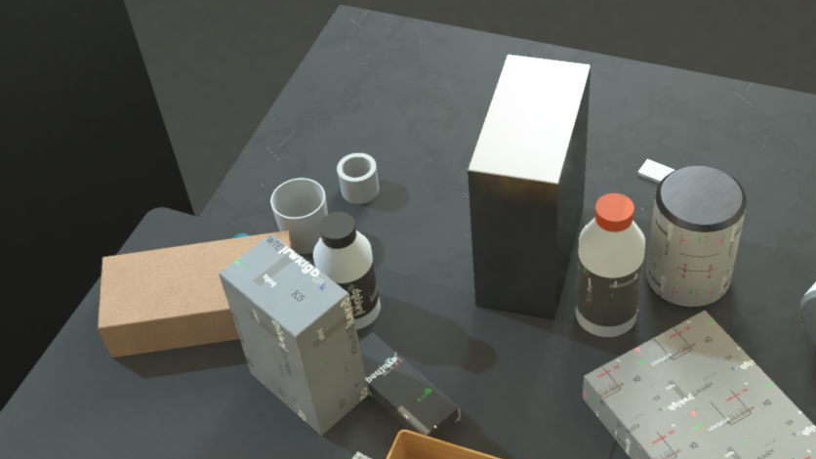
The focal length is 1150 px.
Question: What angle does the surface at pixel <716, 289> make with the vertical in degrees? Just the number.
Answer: 0

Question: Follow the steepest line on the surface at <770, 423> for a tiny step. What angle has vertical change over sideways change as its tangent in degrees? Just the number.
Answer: 0

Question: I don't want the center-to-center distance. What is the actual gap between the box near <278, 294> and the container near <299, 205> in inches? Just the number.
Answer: 4

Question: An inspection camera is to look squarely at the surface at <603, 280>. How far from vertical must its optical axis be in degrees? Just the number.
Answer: 90

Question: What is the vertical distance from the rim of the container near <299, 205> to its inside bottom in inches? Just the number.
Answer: 2

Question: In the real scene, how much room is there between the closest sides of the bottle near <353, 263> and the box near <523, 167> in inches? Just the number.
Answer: 3

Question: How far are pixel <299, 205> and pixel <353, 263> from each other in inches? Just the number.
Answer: 6

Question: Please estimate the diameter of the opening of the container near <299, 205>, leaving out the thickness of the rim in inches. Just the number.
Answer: 2

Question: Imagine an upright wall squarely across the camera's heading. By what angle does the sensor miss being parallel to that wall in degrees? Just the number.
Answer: 49

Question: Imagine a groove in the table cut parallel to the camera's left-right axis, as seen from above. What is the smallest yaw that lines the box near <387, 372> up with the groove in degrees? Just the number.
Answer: 47

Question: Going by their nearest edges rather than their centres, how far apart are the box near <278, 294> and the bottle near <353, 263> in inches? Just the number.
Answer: 1

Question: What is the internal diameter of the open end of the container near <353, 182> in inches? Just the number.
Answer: 1

